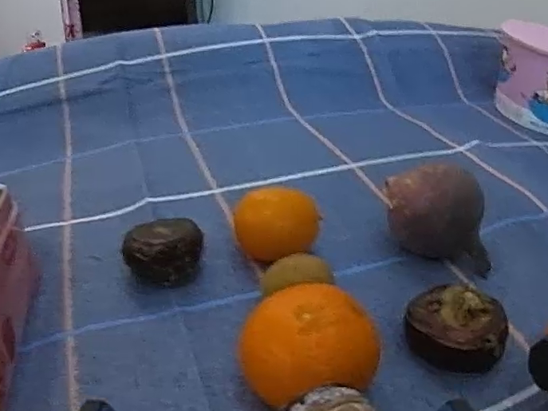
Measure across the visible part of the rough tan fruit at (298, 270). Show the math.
Actual span: about 2.7 cm
Opposite edges: (262, 278), (327, 265)
Span in pixels = sqrt((327 - 262)^2 + (278 - 265)^2) = 66 px
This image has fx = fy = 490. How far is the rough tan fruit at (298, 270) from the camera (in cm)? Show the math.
Depth = focal length * actual span / span in pixels = 490 * 2.7 / 66 = 20.0 cm
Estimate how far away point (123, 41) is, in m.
0.37
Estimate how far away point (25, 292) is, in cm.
20.0
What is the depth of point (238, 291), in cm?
21.2
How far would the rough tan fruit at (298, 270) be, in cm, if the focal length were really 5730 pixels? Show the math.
Depth = focal length * actual span / span in pixels = 5730 * 2.7 / 66 = 234.4 cm
